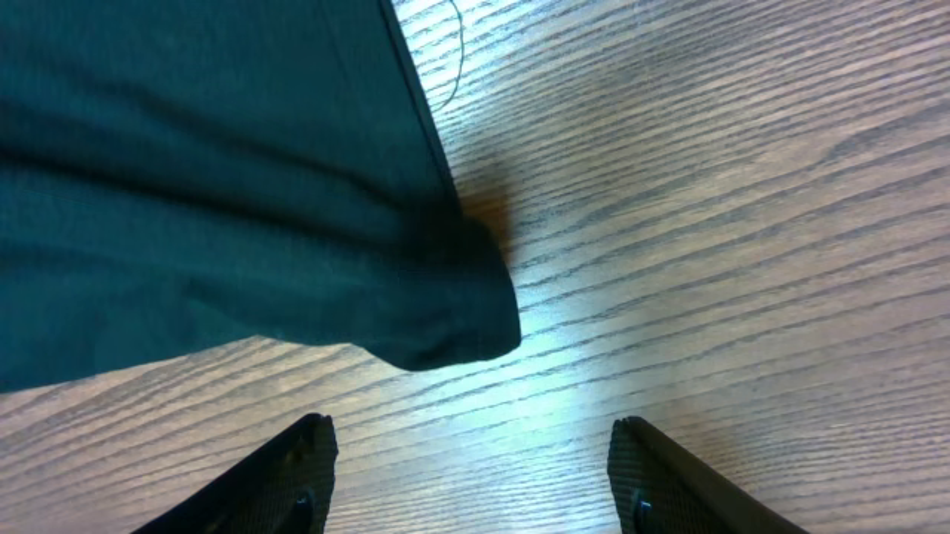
Relative to the hand, does the dark cloth at 229,202 fall on the left or right?
left
Homework: given the wrist camera view, must the robot's hand move up or down to point directly at the dark cloth at 229,202?
up
